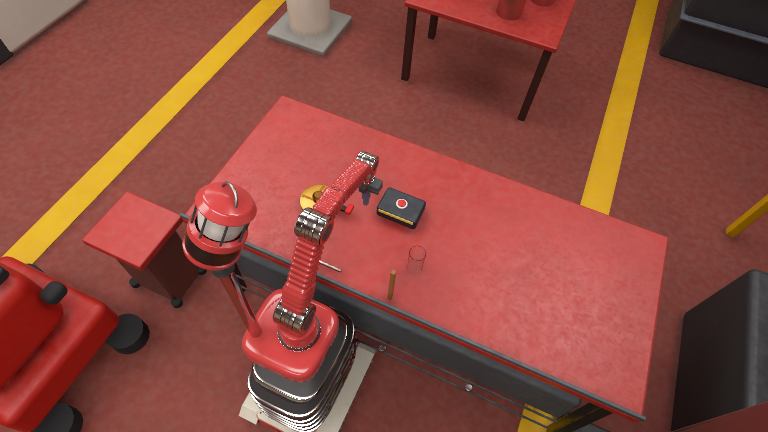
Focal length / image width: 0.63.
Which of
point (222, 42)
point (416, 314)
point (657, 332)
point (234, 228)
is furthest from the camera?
point (222, 42)

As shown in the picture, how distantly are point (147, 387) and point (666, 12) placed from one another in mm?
5375

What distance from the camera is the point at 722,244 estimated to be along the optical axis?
332.2cm

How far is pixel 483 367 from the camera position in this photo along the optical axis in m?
2.328

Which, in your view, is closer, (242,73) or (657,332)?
(657,332)

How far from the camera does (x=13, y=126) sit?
11.801ft

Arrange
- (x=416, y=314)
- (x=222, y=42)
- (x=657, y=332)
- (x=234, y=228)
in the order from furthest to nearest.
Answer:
(x=222, y=42), (x=657, y=332), (x=416, y=314), (x=234, y=228)

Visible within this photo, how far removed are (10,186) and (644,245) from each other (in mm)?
3894

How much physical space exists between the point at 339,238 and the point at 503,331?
81.5cm

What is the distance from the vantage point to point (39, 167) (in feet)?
11.183

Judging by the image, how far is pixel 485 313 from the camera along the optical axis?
2057 millimetres

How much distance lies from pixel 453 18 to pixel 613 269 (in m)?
2.071

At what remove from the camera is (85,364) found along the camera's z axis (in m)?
2.487

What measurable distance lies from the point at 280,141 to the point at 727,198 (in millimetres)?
3194

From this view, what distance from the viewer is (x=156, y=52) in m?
4.100

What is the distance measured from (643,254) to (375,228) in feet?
4.059

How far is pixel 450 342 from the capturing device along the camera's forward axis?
7.651 ft

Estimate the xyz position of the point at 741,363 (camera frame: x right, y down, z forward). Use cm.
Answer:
(165.2, 68.2, 226.2)

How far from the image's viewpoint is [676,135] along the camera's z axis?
385.5 centimetres

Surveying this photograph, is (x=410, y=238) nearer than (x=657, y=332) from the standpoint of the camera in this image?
Yes

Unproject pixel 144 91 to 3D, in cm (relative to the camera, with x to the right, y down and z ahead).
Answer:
(-188.3, -97.9, 385.0)

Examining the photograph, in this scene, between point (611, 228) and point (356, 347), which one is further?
point (356, 347)

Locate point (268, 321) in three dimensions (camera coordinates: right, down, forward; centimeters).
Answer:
(-47.7, 43.6, 202.1)
